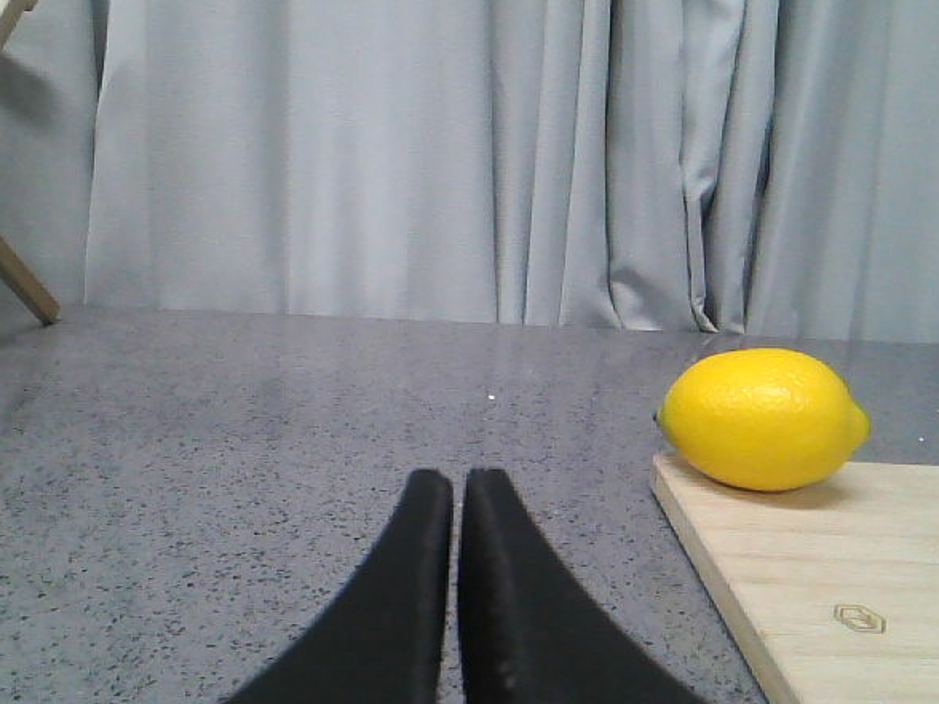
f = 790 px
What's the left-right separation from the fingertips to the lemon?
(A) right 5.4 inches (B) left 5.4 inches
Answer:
A
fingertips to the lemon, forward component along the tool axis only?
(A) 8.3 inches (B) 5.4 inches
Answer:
A
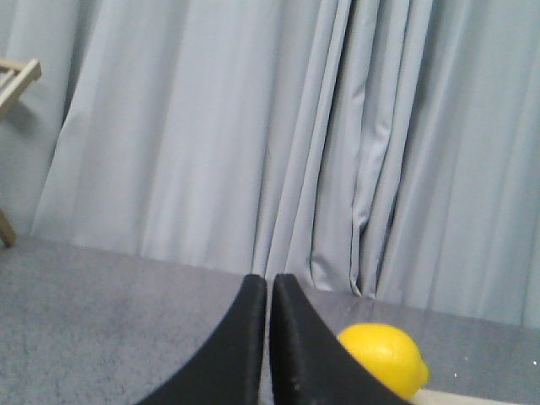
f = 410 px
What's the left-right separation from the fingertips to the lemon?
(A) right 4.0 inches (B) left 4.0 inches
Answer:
A
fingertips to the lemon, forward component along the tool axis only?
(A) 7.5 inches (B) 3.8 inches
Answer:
A
